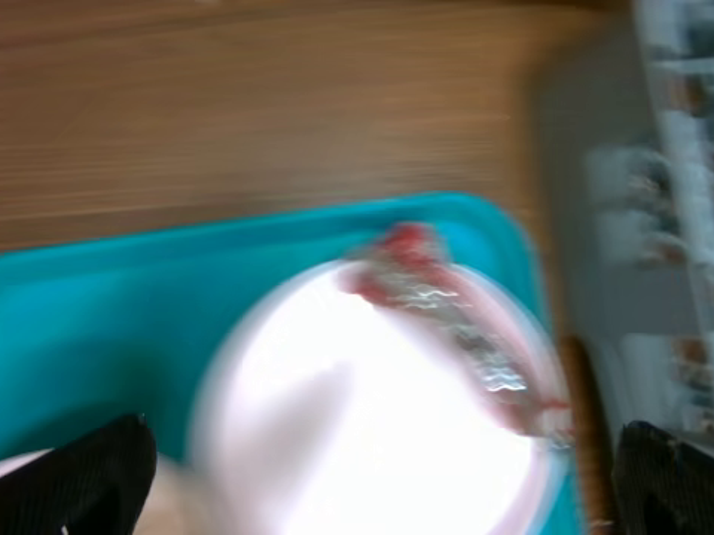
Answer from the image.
Taking depth into account, what's the distance between the spot at pixel (461, 205) and the plate seen at (341, 424) in inches?
Answer:
Estimated: 5.5 inches.
Find the distance between the spot at pixel (624, 306) and the camera. Give it in inches.
Answer:
That's 10.0 inches.
In the actual world, the red wrapper seen at (448, 309) is how far from the spot at pixel (302, 503) in inches?
Answer:
Around 5.0 inches.
